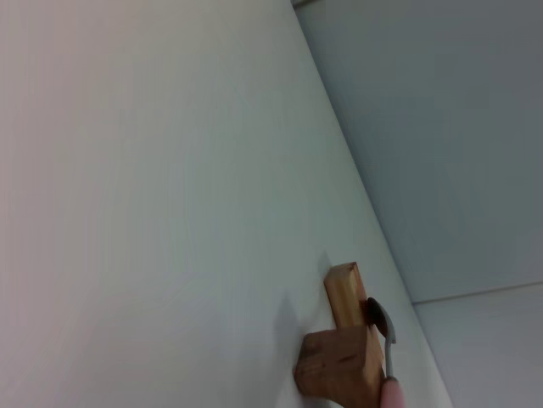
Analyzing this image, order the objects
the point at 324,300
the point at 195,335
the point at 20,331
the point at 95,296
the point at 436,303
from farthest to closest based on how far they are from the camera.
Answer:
the point at 436,303 > the point at 324,300 > the point at 195,335 > the point at 95,296 > the point at 20,331

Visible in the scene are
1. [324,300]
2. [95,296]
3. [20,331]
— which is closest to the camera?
[20,331]

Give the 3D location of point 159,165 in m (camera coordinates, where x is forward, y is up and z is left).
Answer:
(0.151, 0.012, 0.031)

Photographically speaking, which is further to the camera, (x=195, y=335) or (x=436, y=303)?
(x=436, y=303)

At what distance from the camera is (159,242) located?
141mm

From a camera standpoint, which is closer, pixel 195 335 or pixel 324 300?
pixel 195 335

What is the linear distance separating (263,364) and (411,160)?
1.187 feet

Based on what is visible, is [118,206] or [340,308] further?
[340,308]

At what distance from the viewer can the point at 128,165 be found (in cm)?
13.6

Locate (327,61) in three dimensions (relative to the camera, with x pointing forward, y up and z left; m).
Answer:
(0.443, 0.123, -0.053)

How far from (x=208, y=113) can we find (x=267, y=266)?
6.7 cm

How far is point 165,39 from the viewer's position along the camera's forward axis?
0.175 meters

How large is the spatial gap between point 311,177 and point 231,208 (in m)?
0.140

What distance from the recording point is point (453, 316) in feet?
2.159

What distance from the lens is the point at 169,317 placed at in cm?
13.6

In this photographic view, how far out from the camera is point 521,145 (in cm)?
48.0

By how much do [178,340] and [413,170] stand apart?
414 mm

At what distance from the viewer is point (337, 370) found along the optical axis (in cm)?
20.1

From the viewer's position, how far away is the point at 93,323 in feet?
0.359

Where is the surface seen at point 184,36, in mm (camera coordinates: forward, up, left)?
(192, 63, 30)

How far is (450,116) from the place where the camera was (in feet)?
1.528

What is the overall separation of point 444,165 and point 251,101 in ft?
1.022
